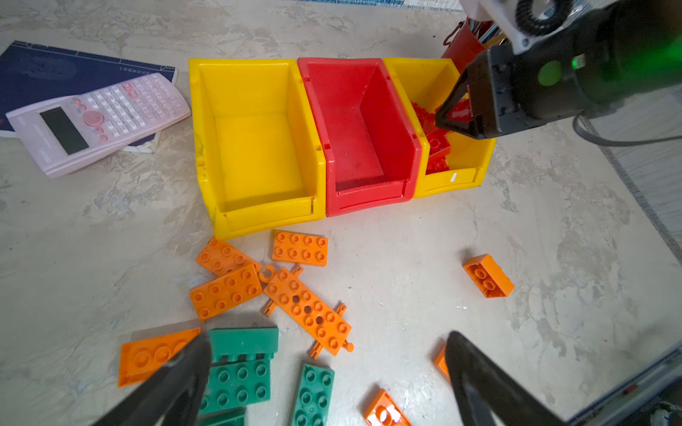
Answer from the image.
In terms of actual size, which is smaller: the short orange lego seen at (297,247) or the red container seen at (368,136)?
the short orange lego
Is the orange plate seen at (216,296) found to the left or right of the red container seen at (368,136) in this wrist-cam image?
left
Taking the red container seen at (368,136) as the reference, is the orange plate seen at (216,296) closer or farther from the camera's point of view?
closer
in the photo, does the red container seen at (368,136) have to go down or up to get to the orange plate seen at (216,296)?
down
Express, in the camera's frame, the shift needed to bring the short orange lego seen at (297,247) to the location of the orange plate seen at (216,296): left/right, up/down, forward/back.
left: 7.4 cm / down: 3.8 cm / back: 4.4 cm
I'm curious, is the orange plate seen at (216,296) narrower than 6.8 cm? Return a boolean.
true
